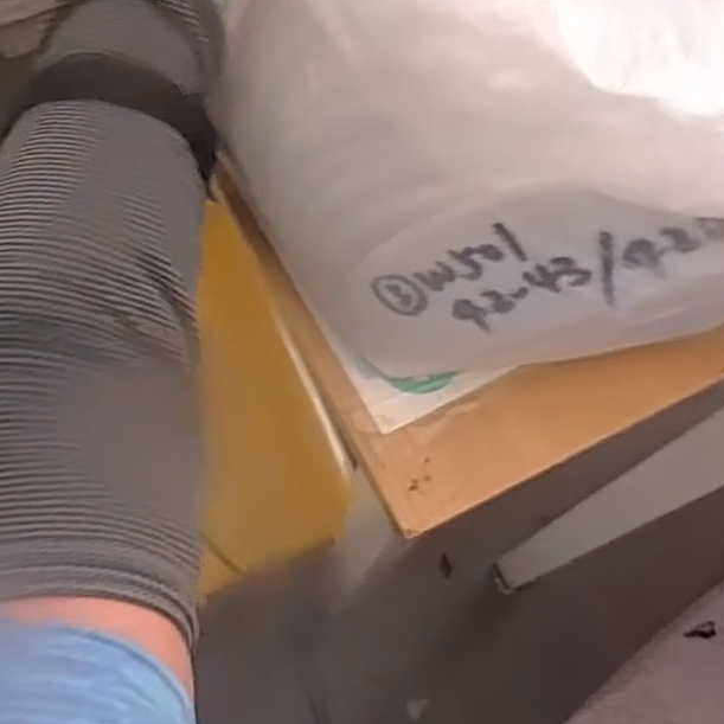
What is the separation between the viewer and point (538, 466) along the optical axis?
39.6cm

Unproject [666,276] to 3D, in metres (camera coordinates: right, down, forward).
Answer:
(0.107, -0.031, 0.302)

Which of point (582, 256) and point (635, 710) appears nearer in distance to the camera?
point (582, 256)

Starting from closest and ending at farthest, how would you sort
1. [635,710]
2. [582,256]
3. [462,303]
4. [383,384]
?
1. [582,256]
2. [462,303]
3. [383,384]
4. [635,710]

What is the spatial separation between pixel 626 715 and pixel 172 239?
461mm

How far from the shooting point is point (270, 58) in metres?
0.330

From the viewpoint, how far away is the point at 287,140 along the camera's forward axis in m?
0.337

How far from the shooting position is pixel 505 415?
412 mm

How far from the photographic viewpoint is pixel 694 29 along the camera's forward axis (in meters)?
0.228

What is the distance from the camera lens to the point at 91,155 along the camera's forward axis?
29.0 cm

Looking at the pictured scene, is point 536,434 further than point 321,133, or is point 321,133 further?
point 536,434

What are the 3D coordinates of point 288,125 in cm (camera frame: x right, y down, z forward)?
(-3.0, -9.9, 33.3)

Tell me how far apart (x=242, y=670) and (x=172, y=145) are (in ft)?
2.808

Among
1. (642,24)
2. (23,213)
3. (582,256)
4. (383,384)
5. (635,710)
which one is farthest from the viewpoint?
(635,710)

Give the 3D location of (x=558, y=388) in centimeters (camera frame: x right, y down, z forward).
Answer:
(9.6, 1.1, 42.4)

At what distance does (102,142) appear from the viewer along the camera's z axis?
0.963 feet

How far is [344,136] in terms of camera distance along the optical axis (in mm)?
315

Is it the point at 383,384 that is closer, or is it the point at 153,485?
the point at 153,485

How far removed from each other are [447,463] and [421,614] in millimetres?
838

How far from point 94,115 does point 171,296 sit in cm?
7.6

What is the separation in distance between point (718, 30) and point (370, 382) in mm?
223

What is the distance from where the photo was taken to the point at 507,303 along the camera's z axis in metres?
0.334

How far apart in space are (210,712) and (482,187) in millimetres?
920
